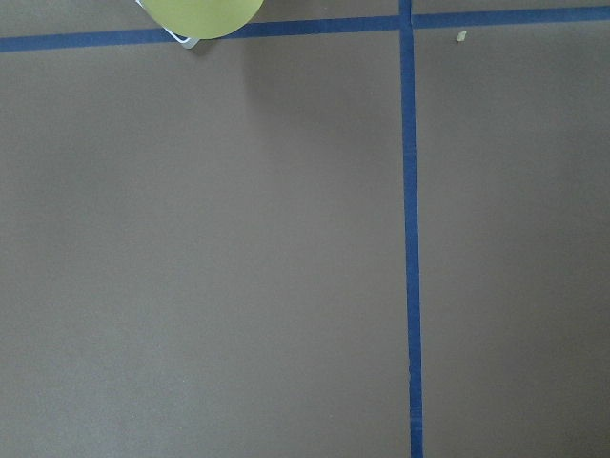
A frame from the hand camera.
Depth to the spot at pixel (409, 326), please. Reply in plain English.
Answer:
I'd say 344 millimetres.
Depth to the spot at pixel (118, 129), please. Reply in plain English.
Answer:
I'd say 327 millimetres.
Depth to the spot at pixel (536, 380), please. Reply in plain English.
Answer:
I'd say 349 millimetres.
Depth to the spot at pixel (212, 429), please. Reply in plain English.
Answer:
I'd say 354 millimetres.
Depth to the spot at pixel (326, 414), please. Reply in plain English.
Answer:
I'd say 353 millimetres.
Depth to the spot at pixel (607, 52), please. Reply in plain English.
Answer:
I'd say 320 millimetres.
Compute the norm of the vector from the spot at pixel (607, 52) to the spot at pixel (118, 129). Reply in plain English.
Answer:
I'd say 362 millimetres.
